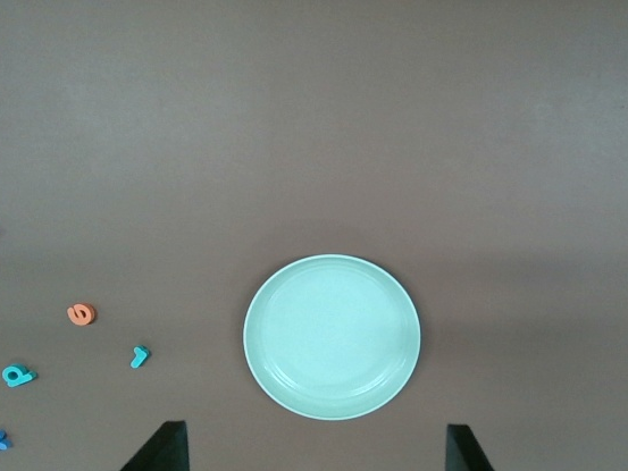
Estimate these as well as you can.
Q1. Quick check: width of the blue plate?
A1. about 19.9cm

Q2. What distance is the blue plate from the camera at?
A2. about 51.3cm

